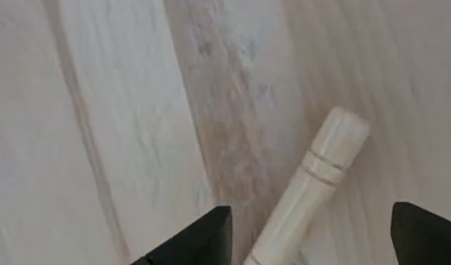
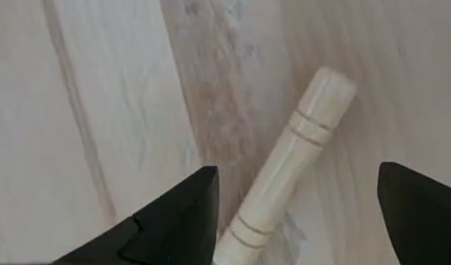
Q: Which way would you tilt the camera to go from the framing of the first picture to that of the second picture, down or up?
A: down
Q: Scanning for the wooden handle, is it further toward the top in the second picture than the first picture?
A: yes
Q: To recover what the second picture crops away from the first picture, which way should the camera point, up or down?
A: up
